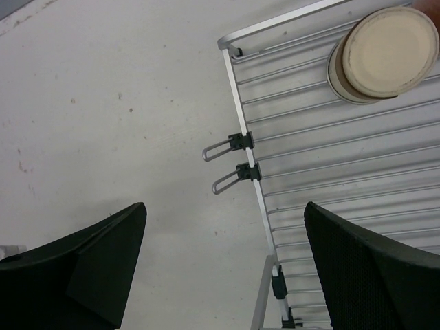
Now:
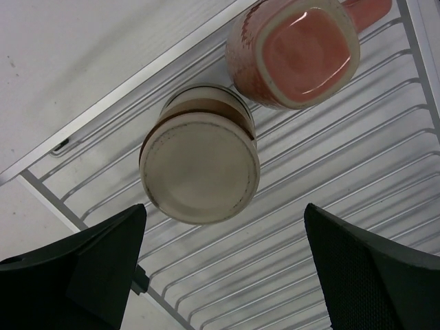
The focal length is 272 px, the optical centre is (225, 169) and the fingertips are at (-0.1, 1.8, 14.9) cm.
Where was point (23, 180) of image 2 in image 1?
[227, 59]
